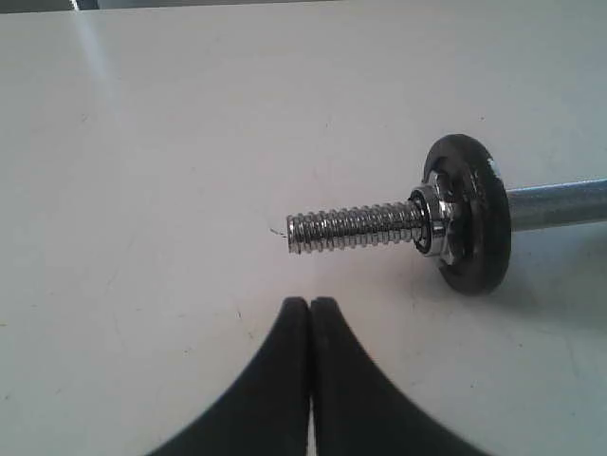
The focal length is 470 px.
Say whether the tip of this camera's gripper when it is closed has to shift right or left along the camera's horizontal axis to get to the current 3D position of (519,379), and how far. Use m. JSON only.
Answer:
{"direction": "right", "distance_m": 0.084}

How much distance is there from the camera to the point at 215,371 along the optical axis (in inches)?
7.80

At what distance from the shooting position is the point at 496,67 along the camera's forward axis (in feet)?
1.34

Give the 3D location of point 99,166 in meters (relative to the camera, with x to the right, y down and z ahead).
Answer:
(-0.133, -0.026, 0.307)

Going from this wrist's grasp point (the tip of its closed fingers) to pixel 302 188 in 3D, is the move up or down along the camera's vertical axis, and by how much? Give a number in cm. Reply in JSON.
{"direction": "up", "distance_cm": 4.3}

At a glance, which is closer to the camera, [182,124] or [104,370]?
[104,370]

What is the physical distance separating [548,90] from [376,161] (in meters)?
0.18

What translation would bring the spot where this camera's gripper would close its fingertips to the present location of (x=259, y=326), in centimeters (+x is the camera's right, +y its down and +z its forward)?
(-2.1, 2.2, 9.3)

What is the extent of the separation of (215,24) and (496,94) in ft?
0.98

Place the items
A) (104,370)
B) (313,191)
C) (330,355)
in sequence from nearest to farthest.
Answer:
(330,355)
(104,370)
(313,191)

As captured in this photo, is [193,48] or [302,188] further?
[193,48]

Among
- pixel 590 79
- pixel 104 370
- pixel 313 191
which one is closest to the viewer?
pixel 104 370

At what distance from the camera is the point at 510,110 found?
35.0cm

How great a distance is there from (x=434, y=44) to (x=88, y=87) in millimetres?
315

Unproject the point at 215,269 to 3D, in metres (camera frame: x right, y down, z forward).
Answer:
(-0.044, 0.032, 0.238)

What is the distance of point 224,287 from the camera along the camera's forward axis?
0.752ft

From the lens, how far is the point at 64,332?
0.22 meters

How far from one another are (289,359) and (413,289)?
147mm

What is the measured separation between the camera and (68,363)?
0.672 ft

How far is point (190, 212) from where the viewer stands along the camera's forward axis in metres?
0.27

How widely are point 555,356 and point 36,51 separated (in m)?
0.49

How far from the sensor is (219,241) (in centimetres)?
25.1

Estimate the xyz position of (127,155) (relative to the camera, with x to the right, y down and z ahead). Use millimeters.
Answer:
(-117, -35, 315)

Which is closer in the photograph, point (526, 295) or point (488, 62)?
point (526, 295)

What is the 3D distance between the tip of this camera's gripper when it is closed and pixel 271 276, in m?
0.11

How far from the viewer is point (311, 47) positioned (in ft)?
1.47

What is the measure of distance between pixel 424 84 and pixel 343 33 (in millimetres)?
130
